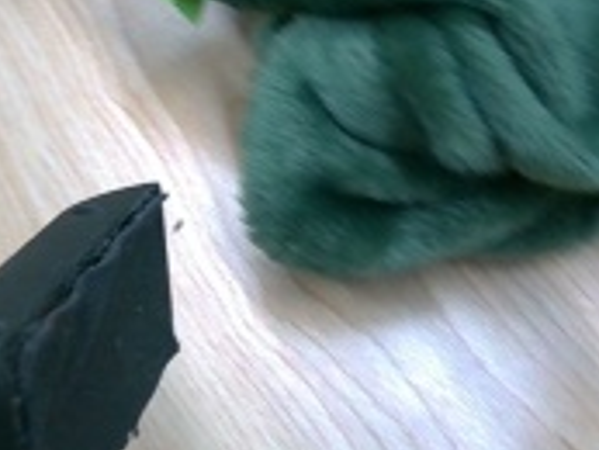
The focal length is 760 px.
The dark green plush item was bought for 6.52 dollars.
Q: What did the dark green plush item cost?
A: It cost 6.52 dollars.
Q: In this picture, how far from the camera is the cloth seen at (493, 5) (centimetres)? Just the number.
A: 10.5
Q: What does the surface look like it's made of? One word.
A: Wood
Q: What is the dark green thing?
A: It is a bunched-up piece of soft, plush fabric.
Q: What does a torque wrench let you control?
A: How tightly a bolt is turned
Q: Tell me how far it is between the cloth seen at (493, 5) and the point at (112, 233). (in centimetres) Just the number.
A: 6.1
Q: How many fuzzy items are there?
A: Just one
